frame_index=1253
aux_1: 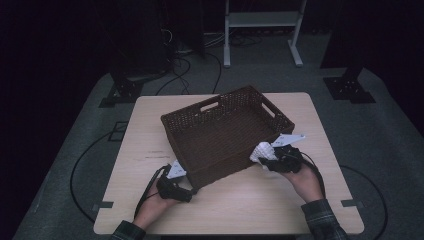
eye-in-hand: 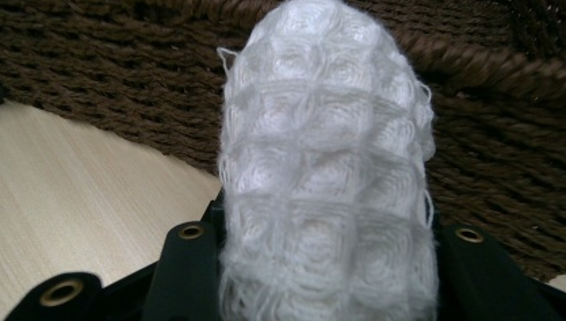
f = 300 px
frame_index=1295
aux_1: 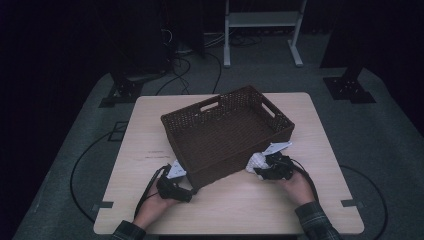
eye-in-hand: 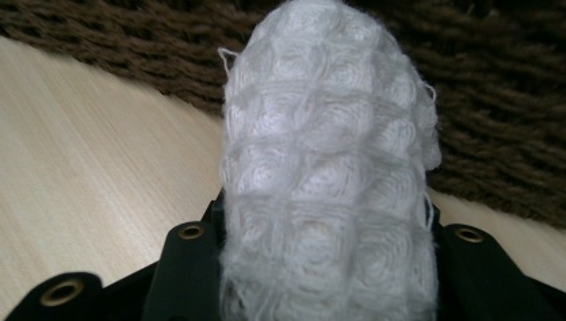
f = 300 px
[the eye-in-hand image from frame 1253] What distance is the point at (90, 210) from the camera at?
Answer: About 7.0 inches
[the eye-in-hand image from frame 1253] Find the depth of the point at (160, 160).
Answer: About 7.8 inches
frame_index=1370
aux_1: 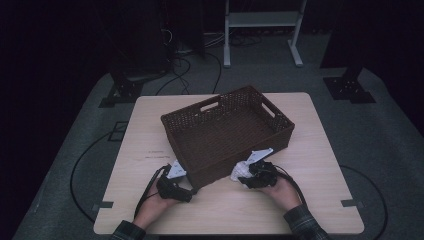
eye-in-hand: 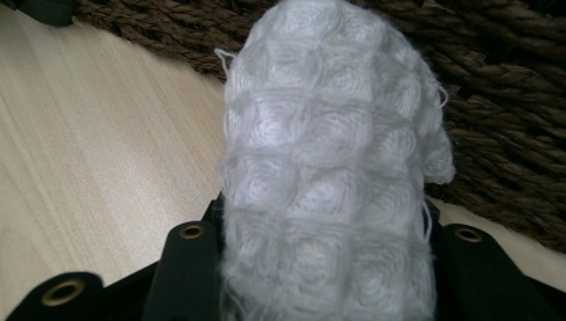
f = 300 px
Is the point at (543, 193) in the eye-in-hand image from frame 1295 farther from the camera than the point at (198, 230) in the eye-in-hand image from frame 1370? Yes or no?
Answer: Yes
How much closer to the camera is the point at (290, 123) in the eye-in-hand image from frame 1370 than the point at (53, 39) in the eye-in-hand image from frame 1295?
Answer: 2.9 inches
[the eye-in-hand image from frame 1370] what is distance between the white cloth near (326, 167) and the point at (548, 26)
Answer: About 1.9 inches
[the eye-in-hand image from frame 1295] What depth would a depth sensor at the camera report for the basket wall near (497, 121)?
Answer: About 3.3 inches
